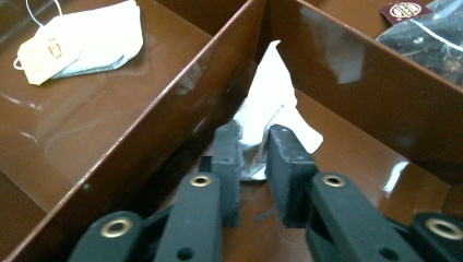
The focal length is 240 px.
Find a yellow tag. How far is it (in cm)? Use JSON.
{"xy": [47, 52], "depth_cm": 12.4}
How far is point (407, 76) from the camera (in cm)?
8.5
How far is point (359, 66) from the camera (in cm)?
9.4
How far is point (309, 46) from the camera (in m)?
0.101
